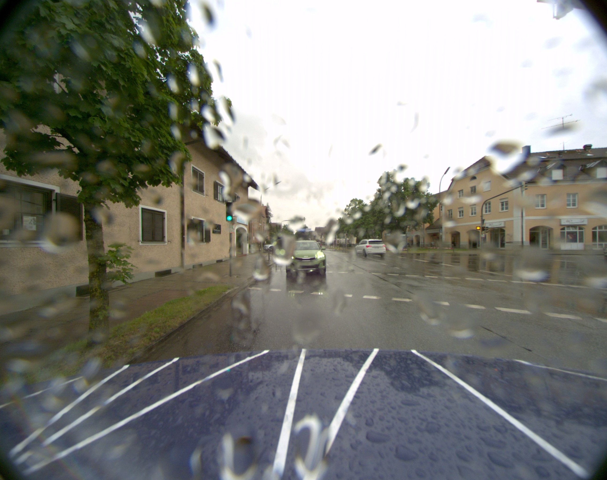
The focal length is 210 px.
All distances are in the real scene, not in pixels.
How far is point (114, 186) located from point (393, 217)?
117ft

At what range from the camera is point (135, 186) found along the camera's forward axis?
3306 millimetres

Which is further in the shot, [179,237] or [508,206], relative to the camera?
[508,206]

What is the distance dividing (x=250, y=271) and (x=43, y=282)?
7131 mm

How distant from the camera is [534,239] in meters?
28.8

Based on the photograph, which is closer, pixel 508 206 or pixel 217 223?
pixel 217 223

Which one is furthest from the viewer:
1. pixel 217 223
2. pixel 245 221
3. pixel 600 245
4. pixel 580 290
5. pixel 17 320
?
pixel 600 245

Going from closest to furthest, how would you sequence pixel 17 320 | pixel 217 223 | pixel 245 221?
pixel 17 320
pixel 217 223
pixel 245 221

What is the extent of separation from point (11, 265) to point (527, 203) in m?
38.3

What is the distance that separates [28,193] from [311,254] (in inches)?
317

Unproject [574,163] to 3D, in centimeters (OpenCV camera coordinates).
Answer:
(3333, -970, 2631)

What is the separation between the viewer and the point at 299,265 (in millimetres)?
8865

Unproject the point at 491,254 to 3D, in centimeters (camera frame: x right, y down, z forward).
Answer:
(2532, 166, 2890)

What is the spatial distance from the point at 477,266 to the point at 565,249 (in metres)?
9.55

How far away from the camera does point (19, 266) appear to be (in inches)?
175

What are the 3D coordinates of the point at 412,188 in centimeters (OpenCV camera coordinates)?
(1729, -860, 3426)

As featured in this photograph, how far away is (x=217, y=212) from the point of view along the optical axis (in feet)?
45.0

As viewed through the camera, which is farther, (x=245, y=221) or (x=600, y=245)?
(x=600, y=245)

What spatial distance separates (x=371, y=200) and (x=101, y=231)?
38.7 meters

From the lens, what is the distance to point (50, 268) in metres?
4.99

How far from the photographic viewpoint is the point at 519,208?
2503cm

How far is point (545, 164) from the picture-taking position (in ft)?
88.0

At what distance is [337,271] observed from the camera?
34.7 feet
